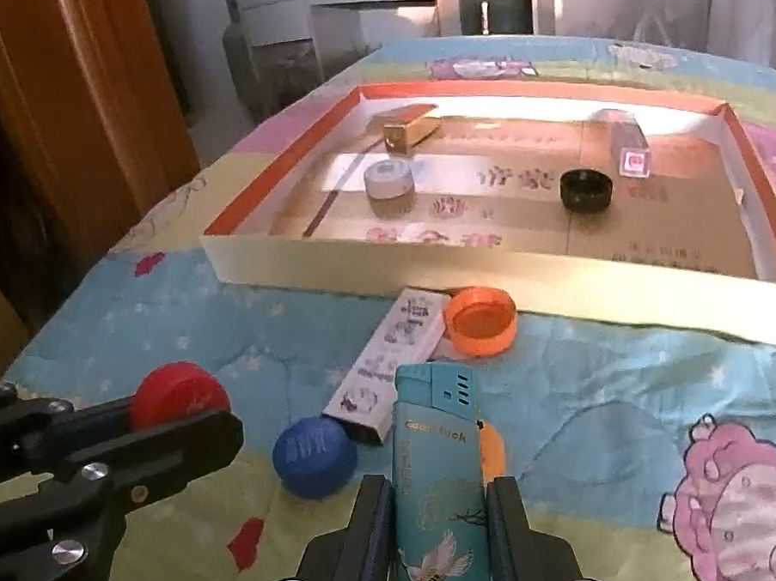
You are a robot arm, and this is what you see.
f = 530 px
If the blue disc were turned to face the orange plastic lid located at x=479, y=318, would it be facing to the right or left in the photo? right
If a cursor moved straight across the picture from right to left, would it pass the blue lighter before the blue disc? yes
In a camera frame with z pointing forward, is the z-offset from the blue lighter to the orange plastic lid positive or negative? positive
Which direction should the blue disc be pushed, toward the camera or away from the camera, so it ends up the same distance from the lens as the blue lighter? toward the camera
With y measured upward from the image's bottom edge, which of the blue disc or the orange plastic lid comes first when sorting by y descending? the orange plastic lid
